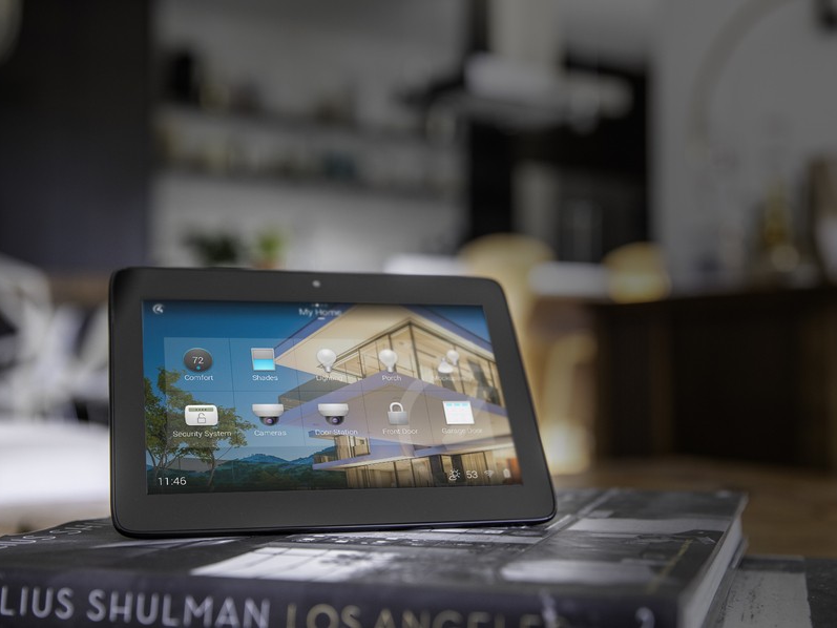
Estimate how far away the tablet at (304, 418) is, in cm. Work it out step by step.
Endpoints: (108, 402), (534, 402)
True span ≈ 22.5 cm
Span in the image = 534 − 108 = 426 px
Focal length ≈ 930 px
Distance from the camera = focal length × true span ÷ span in the image = 930 × 22.5 ÷ 426 = 49.1 cm
